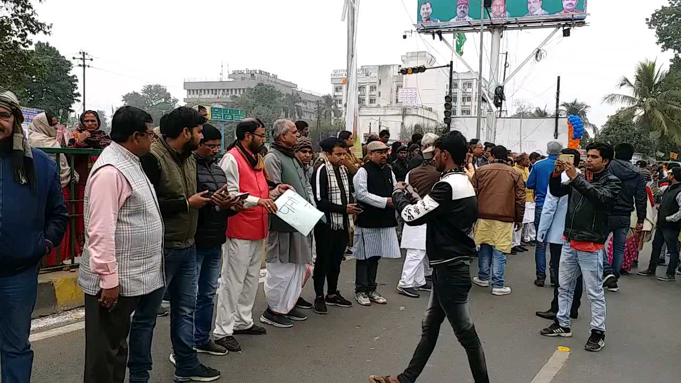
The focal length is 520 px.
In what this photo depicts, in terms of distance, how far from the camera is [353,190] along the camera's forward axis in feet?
20.9

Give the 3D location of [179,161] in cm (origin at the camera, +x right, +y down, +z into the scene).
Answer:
(-116, -21, 378)

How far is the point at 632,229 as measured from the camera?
29.6 feet

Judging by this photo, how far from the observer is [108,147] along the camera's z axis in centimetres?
318

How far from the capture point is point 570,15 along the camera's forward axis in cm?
3184

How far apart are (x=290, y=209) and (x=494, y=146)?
584 cm

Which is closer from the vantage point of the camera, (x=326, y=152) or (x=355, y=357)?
(x=355, y=357)

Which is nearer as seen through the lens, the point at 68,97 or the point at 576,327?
the point at 576,327

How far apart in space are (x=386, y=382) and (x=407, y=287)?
9.63 feet

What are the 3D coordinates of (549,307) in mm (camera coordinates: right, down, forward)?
(2597, 1442, 6508)

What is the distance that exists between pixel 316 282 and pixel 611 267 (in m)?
4.75

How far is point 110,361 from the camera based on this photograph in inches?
122

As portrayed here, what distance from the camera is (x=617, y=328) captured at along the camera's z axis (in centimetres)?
580

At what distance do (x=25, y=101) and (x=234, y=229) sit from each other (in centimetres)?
3789

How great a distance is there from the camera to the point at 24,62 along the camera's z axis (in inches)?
693

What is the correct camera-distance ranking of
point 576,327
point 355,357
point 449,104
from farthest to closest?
point 449,104, point 576,327, point 355,357

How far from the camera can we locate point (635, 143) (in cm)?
3153

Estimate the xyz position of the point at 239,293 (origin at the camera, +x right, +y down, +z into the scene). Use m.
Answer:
(-0.93, 0.95, 4.86)

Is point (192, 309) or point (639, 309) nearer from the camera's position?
point (192, 309)

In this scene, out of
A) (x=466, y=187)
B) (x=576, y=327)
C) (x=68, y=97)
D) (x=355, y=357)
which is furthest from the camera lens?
(x=68, y=97)

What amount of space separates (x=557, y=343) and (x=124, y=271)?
13.8 ft

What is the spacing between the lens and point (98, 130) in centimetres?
693

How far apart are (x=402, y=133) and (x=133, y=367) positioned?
218 feet
